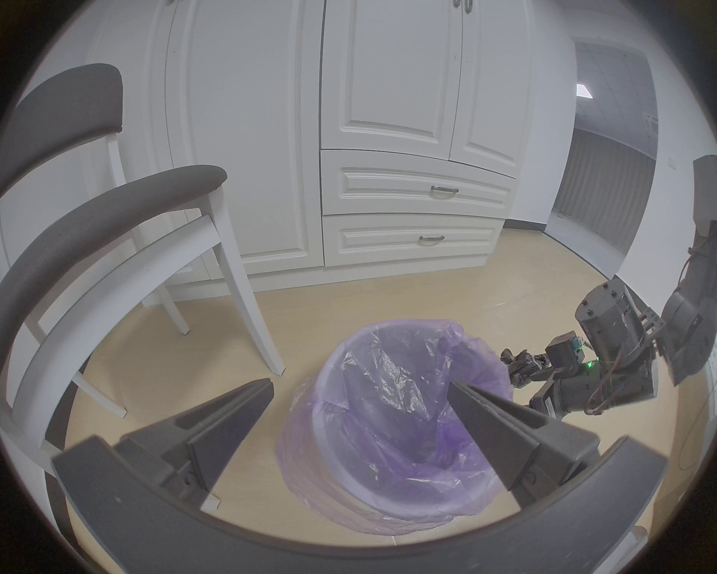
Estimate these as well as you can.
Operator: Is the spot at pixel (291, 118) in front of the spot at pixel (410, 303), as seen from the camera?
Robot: Yes
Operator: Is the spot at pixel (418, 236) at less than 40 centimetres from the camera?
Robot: No
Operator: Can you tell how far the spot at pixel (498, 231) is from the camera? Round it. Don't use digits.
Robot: Seventy-five centimetres
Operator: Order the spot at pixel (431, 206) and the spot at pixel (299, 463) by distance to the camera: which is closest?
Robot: The spot at pixel (299, 463)
